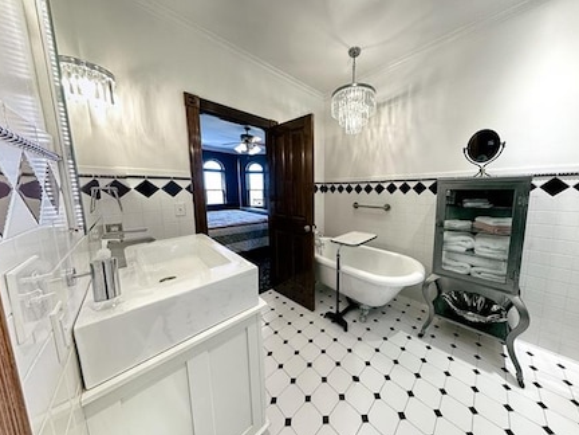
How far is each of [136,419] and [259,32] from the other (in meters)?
2.27

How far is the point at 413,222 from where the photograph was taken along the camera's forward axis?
2.00m

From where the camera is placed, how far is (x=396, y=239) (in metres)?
2.14

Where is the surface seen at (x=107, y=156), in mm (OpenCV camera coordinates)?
(-1074, -391, 1675)

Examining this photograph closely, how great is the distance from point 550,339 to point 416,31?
243cm

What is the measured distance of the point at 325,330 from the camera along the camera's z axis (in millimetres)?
1918

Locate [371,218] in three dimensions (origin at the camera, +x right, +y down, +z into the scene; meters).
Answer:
(0.91, 0.00, 2.33)

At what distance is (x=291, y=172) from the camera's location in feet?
7.39

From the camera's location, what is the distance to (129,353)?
2.68ft

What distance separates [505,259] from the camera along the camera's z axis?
1.30 m

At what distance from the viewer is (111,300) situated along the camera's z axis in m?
0.83

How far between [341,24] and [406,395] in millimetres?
2457

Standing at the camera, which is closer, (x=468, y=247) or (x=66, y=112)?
(x=66, y=112)

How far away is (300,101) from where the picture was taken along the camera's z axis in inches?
98.2

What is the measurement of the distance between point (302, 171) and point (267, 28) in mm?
1089

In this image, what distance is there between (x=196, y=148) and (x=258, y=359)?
5.07ft

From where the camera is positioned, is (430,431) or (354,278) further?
(354,278)

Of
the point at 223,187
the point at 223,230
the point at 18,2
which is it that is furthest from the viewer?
the point at 223,187

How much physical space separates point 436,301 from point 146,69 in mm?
2659

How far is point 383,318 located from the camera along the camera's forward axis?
6.42ft

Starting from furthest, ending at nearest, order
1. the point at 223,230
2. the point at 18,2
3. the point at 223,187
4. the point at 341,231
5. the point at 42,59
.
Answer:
the point at 223,187 > the point at 223,230 > the point at 341,231 > the point at 42,59 > the point at 18,2

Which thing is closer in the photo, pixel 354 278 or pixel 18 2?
pixel 18 2

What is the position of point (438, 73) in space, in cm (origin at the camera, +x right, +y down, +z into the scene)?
(126, -119, 170)
